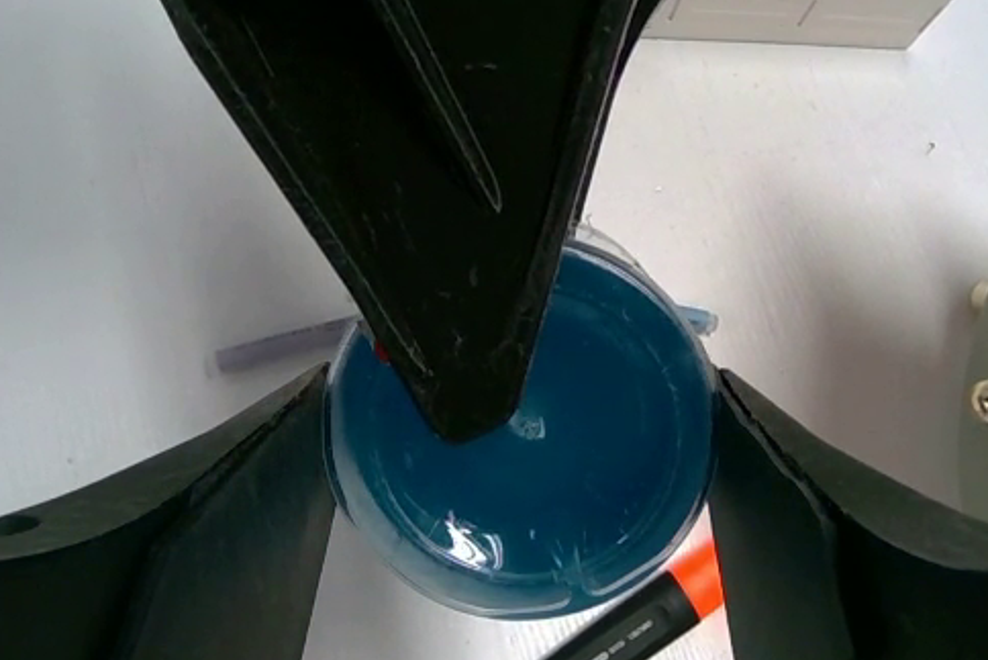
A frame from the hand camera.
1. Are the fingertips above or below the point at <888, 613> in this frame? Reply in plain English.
In the frame, the fingertips are above the point at <888, 613>.
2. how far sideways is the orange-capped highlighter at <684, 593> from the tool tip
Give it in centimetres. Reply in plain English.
Measured left/right from the fingertips, the orange-capped highlighter at <684, 593> sits 6.3 centimeters right.
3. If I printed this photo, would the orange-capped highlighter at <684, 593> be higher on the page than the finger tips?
No.
